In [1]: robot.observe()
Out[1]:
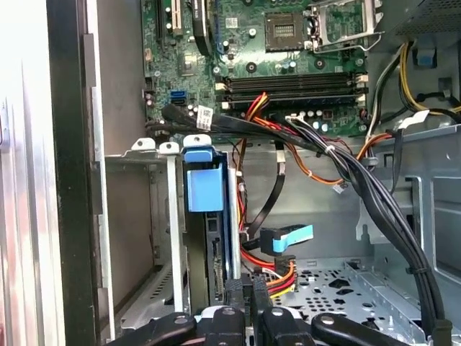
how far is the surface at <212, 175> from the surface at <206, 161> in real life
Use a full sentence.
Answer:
A string stretched from the surface at <206, 161> to the surface at <212, 175> would measure 1.1 cm.
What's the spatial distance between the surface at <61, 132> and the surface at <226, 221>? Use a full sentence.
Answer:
The direct distance between the surface at <61, 132> and the surface at <226, 221> works out to 11.2 cm.
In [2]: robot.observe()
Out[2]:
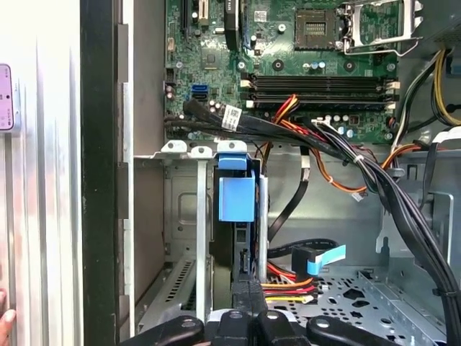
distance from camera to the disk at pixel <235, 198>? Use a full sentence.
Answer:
The camera sees the disk at pixel <235, 198> at a depth of 17.0 cm.
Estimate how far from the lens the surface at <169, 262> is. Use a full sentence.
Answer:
From the lens, the surface at <169, 262> is about 33.1 cm away.
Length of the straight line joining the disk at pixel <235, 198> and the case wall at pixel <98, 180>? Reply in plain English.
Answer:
Straight-line distance, the disk at pixel <235, 198> to the case wall at pixel <98, 180>: 7.7 cm.
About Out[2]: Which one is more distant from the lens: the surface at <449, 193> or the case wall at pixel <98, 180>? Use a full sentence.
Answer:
Ranking the surface at <449, 193> and the case wall at pixel <98, 180> by depth, the farther comes out as the surface at <449, 193>.
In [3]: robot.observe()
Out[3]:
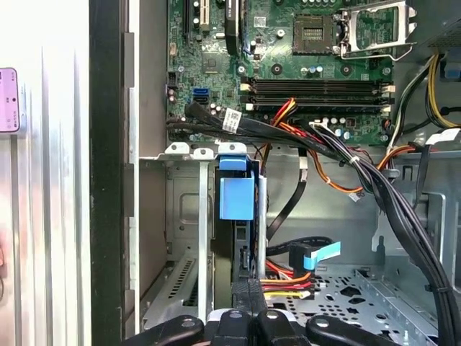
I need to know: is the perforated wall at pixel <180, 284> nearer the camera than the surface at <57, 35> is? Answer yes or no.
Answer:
Yes
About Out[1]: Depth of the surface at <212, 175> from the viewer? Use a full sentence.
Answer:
The distance between the lens and the surface at <212, 175> is 17.9 cm.
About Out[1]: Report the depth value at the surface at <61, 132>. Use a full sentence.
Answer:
The surface at <61, 132> is at a depth of 16.4 cm.
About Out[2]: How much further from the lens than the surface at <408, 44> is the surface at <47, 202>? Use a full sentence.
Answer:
The extra depth of the surface at <47, 202> over the surface at <408, 44> is 5.9 cm.
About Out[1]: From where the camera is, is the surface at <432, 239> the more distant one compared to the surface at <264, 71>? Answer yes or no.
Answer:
No
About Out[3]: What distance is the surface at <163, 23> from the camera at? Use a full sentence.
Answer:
The camera is separated from the surface at <163, 23> by 30.5 cm.
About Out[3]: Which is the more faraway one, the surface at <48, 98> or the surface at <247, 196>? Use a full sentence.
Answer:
Between the surface at <48, 98> and the surface at <247, 196>, the more distant from the lens is the surface at <48, 98>.
